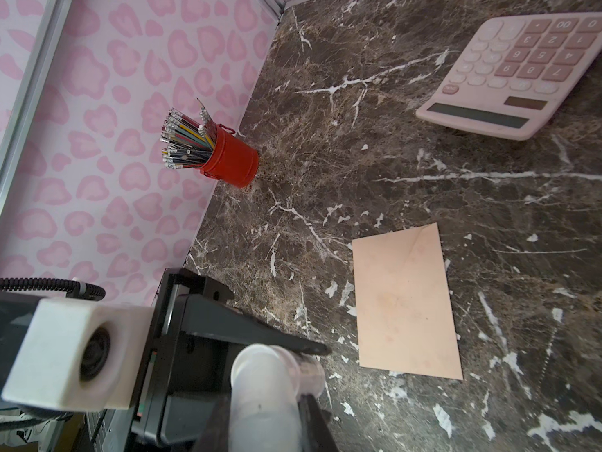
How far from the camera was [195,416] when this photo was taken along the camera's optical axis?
0.417 feet

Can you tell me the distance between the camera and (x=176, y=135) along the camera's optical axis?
50.4 centimetres

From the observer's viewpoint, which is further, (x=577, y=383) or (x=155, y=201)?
(x=155, y=201)

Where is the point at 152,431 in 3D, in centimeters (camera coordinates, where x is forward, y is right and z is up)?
(12.7, -7.4, -9.6)

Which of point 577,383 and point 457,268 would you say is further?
point 457,268

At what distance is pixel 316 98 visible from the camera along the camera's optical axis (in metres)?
0.543

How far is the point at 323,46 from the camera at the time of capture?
0.563 metres

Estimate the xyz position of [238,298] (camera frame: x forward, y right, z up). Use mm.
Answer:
(540, -128, -137)

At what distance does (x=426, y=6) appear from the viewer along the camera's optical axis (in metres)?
0.448

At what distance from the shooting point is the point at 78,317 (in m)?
0.082

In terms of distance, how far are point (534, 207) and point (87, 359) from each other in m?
0.388

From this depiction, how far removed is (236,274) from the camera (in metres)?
0.559

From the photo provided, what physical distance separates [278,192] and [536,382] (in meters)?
0.416

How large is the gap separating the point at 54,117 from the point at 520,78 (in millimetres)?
734

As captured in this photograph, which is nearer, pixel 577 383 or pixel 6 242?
pixel 577 383

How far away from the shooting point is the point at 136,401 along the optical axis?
0.138 metres

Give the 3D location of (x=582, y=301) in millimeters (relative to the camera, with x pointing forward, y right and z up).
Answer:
(280, 244, -62)

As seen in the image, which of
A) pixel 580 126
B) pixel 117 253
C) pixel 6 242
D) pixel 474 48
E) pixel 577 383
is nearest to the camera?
pixel 577 383

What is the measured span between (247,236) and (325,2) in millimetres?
486

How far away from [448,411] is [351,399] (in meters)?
0.110

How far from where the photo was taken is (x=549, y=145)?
0.322 metres

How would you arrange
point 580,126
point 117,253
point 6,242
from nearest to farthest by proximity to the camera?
point 580,126 → point 6,242 → point 117,253

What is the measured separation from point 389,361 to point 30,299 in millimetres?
360
